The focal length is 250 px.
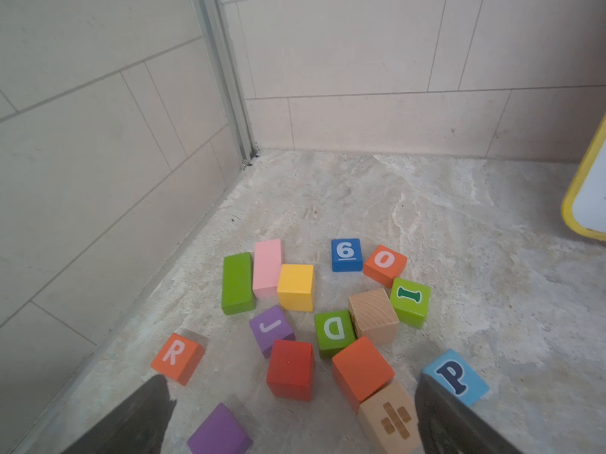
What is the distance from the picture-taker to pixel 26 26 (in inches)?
7.97

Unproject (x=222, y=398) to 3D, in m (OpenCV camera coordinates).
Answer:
(-0.062, 0.123, 0.187)

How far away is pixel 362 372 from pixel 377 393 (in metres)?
0.013

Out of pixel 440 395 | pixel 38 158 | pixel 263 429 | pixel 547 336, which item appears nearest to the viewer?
pixel 440 395

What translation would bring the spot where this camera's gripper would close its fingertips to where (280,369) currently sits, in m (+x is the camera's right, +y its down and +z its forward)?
(-0.012, 0.038, 0.078)

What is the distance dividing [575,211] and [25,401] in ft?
1.711

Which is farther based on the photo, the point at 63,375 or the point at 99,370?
the point at 63,375

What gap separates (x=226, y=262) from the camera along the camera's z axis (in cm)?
26.7

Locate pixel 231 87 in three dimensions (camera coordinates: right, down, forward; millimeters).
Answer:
(-118, -210, 415)

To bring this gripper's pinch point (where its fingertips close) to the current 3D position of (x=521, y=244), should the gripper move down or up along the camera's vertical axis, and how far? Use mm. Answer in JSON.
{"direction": "up", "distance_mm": 37}

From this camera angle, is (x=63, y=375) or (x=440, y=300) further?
(x=63, y=375)

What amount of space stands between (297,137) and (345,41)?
0.498 feet

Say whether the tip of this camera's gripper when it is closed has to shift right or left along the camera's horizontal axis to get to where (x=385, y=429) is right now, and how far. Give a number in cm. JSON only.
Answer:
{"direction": "right", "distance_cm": 4.9}

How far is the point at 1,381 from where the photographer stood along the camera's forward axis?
207mm

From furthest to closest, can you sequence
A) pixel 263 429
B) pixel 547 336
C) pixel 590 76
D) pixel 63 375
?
pixel 590 76 > pixel 63 375 > pixel 547 336 > pixel 263 429

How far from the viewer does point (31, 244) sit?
0.219m

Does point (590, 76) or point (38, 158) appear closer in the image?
point (38, 158)

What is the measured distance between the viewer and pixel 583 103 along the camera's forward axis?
329 mm

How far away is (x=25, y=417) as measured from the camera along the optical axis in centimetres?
22.3

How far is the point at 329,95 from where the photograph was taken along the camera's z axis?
1.356ft

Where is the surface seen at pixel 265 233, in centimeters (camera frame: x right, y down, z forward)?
(-4.8, 0.8, 31.5)

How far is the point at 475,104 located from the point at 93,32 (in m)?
0.458

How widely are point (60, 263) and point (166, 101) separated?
0.697 feet

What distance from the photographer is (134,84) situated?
28.8 cm

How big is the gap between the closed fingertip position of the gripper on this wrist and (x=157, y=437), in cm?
4.9

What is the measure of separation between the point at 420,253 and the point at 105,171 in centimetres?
34.2

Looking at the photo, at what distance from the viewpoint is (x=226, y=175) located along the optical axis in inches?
17.26
